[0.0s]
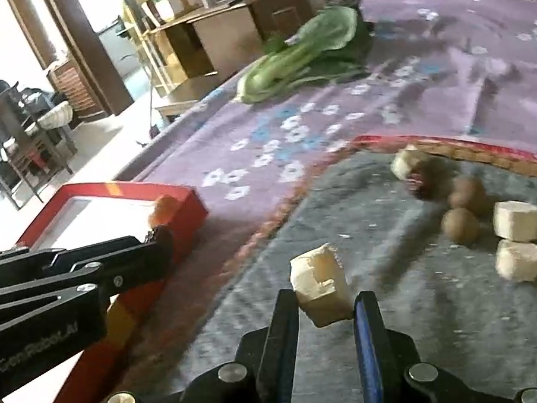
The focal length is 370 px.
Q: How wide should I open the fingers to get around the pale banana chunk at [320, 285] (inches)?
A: Probably around 0.7 inches.
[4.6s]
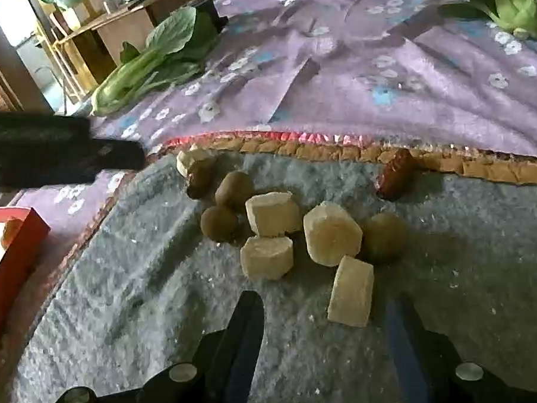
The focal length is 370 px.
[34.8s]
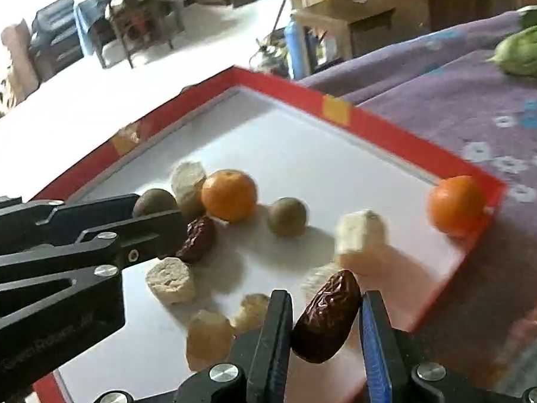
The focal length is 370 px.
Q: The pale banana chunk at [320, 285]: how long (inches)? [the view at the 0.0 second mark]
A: My estimate is 1.0 inches.
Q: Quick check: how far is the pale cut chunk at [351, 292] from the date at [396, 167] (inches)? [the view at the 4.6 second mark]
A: Looks like 3.3 inches.
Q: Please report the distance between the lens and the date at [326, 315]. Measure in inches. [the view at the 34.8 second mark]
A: 4.5 inches.
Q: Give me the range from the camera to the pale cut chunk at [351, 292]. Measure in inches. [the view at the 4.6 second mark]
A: Looks like 5.9 inches.
